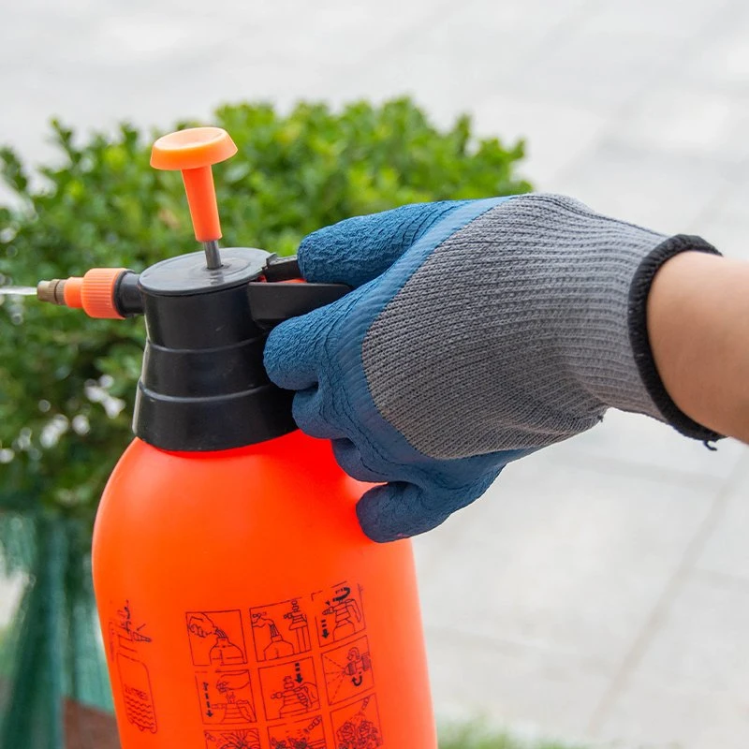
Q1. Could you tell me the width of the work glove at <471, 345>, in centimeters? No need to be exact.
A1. Measured across, the work glove at <471, 345> comes to 10 centimeters.

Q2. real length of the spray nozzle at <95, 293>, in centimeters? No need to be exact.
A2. Lengthwise, the spray nozzle at <95, 293> comes in at around 4 centimeters.

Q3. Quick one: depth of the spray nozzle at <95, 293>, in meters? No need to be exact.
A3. Seen from the camera, the spray nozzle at <95, 293> lies at a depth of 0.72 meters.

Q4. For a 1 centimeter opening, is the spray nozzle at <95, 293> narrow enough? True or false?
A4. False

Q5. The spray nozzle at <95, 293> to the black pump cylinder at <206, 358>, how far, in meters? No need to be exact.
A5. The 3D distance between the spray nozzle at <95, 293> and the black pump cylinder at <206, 358> comes to 0.06 meters.

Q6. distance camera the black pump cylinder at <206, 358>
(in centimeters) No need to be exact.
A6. The distance between the lens and the black pump cylinder at <206, 358> is 70 centimeters.

